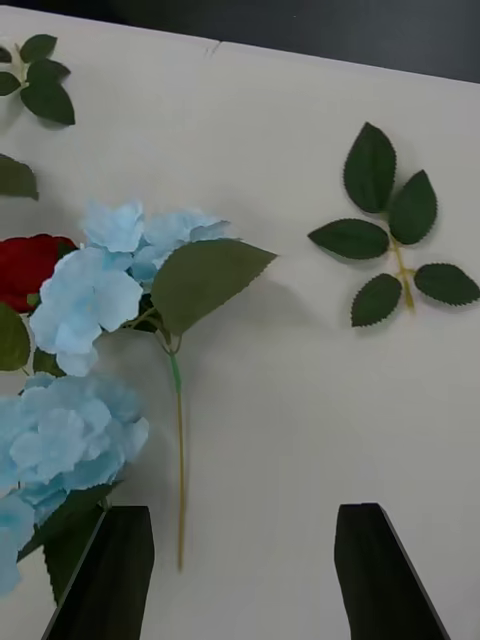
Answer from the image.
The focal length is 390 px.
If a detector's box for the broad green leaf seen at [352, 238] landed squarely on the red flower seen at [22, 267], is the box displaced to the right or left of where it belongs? left
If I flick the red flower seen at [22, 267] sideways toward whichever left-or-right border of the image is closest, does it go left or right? left
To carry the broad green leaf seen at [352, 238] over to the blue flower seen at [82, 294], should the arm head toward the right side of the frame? no
